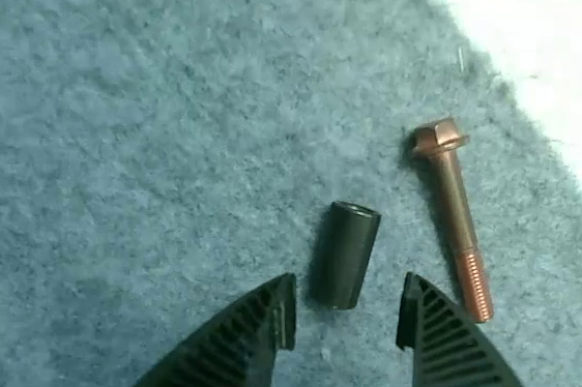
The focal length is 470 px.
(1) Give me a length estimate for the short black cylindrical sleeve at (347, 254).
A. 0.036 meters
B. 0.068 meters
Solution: A.
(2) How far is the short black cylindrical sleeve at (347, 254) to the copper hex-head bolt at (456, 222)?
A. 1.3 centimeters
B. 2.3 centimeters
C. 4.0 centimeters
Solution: C.
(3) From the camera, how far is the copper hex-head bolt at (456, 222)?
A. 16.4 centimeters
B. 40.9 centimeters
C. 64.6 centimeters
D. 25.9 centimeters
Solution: A.
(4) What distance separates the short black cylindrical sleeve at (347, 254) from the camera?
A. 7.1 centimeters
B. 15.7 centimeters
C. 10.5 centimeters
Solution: B.
